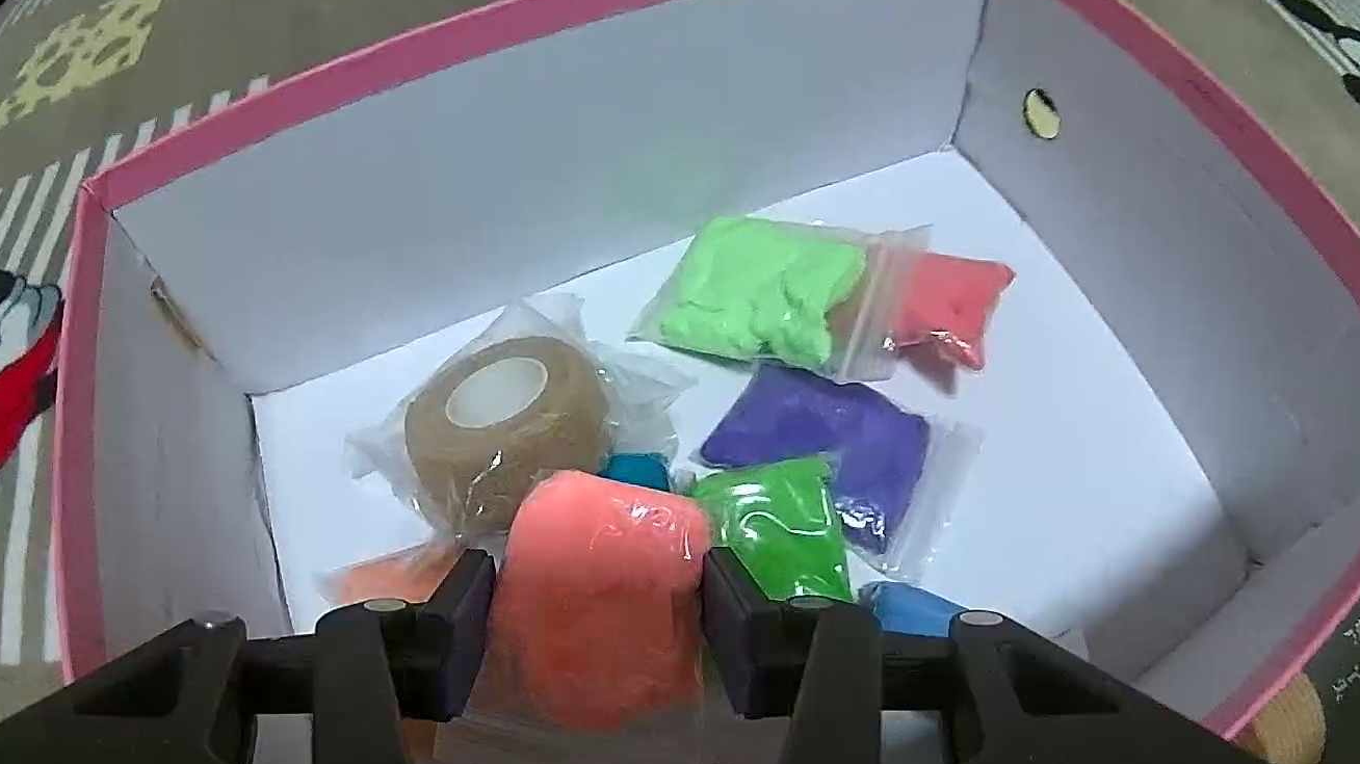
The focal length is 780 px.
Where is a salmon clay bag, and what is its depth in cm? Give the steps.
Location: (599, 605)
Opposite edges: (588, 728), (612, 480)
Size in the image = √((612 - 588)² + (728 - 480)²) = 249 px
Real size ≈ 4.9 cm
Distance = focal length · real size / size in the image = 780 · 4.9 / 249 = 15.3 cm
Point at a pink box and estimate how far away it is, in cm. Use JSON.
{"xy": [563, 2], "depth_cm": 17.8}
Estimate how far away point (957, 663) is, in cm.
8.3
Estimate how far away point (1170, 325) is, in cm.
19.5
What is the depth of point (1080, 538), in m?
0.192
